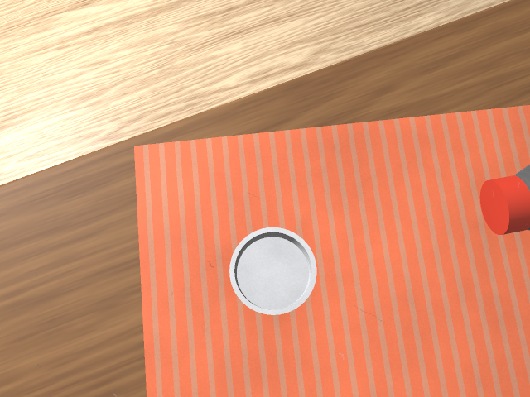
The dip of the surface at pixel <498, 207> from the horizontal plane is 90°.
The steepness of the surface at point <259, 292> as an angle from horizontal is 0°.
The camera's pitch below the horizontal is 77°.
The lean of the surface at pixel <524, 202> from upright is 82°.
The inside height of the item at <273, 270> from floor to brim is 15 millimetres.
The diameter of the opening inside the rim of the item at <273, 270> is 41 millimetres.
